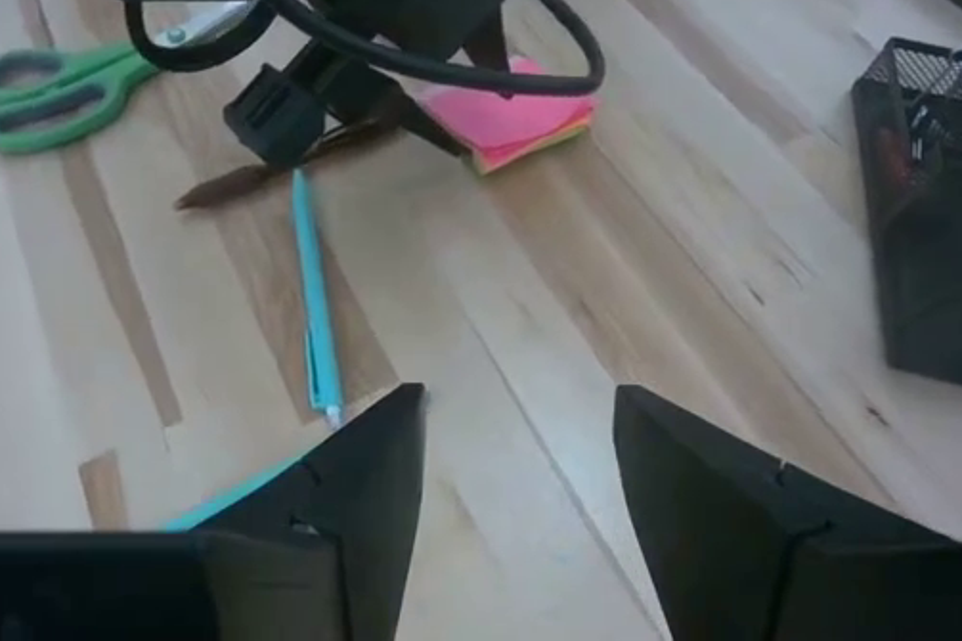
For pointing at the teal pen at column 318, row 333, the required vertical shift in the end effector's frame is down.
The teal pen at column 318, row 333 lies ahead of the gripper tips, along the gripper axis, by 6.5 in.
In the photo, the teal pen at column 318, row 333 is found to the left of the gripper.
